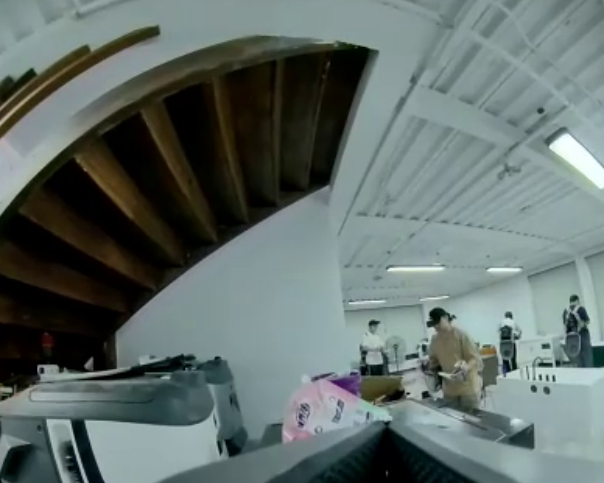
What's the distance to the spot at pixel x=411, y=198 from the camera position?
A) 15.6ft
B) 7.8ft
B

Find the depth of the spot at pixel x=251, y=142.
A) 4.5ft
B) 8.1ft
A

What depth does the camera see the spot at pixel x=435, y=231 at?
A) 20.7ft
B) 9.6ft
B

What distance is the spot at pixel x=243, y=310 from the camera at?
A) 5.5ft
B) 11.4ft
A

